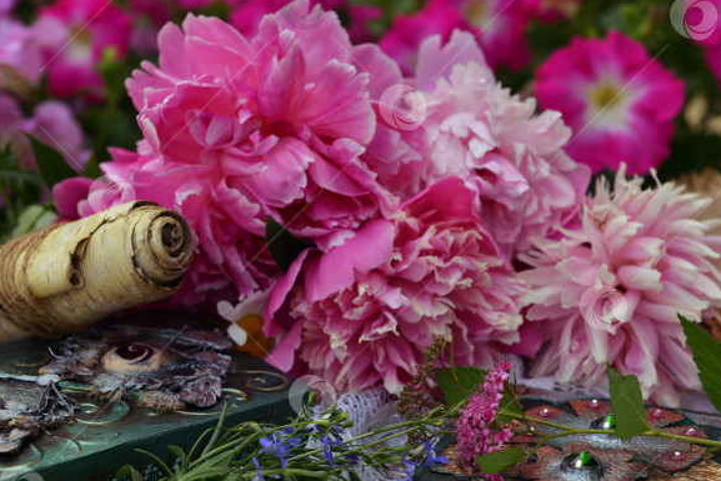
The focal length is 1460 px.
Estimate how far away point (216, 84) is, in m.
0.769
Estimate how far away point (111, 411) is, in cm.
72.0
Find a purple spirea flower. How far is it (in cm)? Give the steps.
Position in the image: (485, 420)
Opposite edges: (486, 477), (497, 362)
Size in pixels = sqrt((497 - 486)**2 + (477 - 362)**2) = 116 px
True size ~ 5.5 cm
Depth = focal length * true size / size in pixels = 1460 * 5.5 / 116 = 69.2 cm
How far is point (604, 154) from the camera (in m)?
0.933
